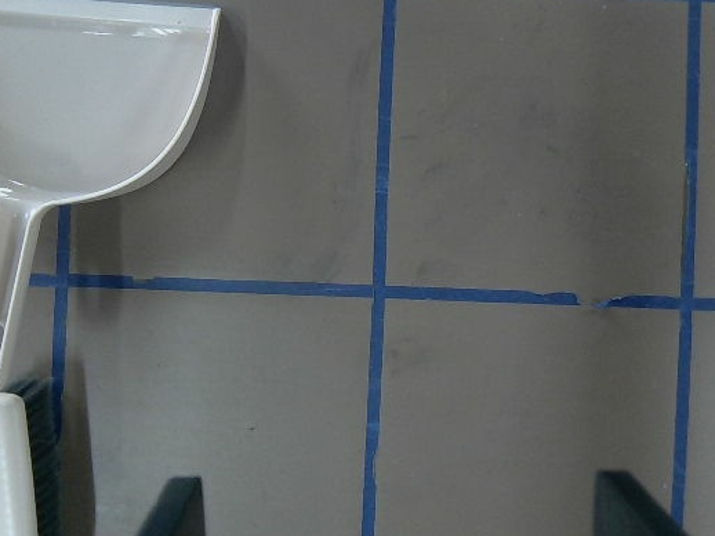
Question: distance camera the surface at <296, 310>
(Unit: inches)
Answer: I'd say 19.2 in.

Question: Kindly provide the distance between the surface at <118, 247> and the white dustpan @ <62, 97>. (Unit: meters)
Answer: Around 0.122 m.

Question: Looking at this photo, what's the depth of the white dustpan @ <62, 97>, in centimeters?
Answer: 48.1 cm.

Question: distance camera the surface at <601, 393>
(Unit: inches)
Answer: Roughly 19.3 in.

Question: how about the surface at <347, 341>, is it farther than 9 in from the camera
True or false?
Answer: True

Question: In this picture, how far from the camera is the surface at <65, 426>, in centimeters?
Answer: About 49.0 cm.

